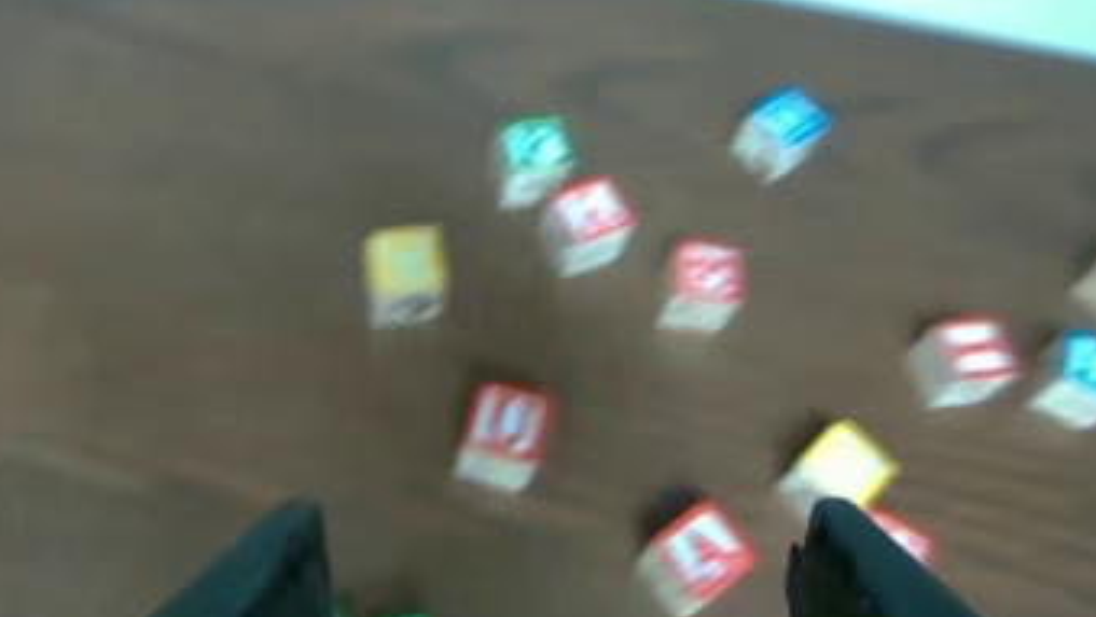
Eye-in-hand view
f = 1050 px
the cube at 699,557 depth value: 16 inches
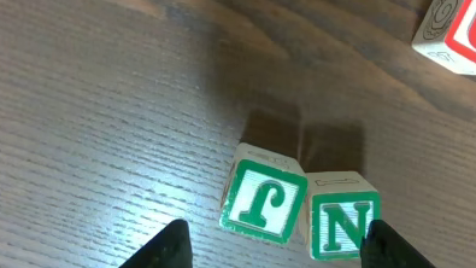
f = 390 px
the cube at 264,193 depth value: 6 inches
